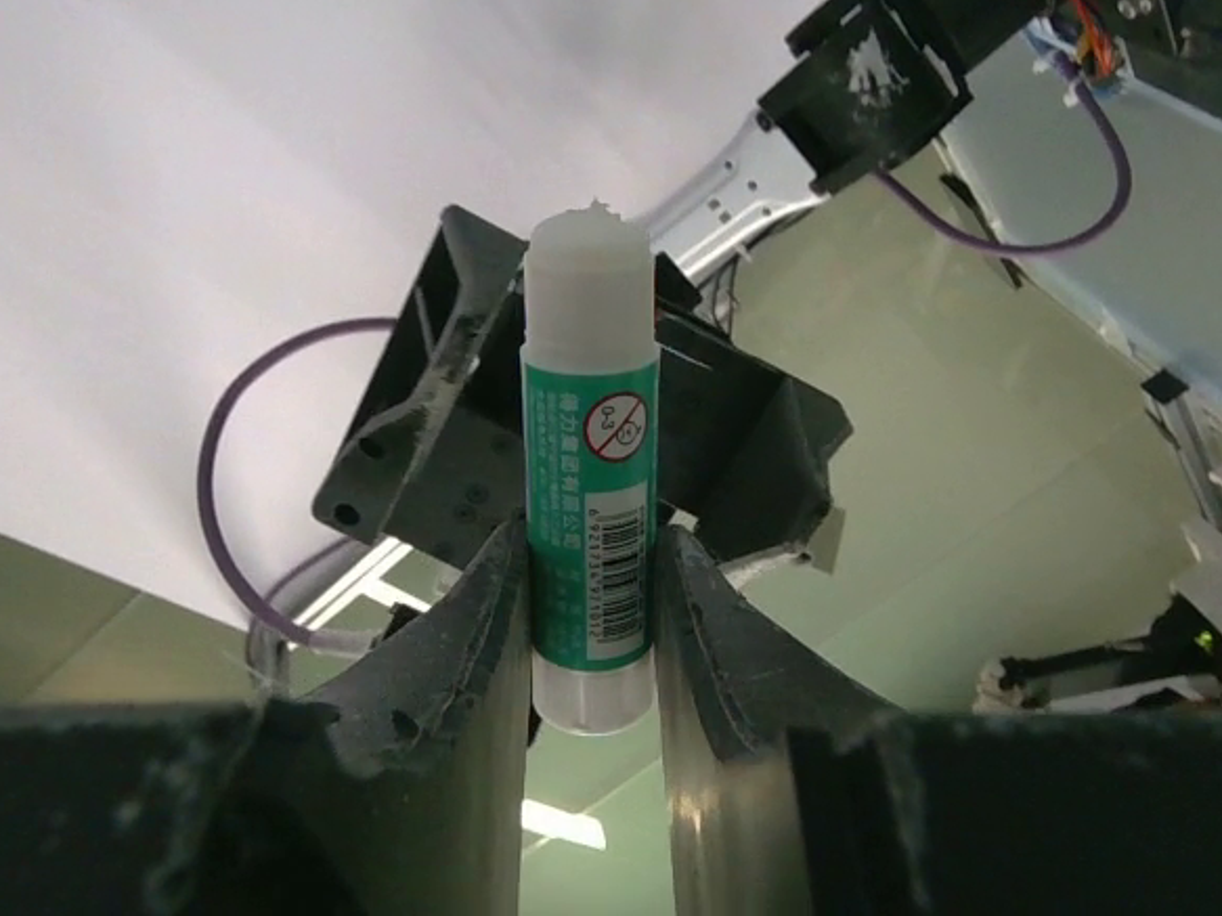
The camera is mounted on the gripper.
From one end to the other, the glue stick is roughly 7.5 cm.
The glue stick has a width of 1.8 cm.
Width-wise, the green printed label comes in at 1.7 cm.
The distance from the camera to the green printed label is 11.8 cm.
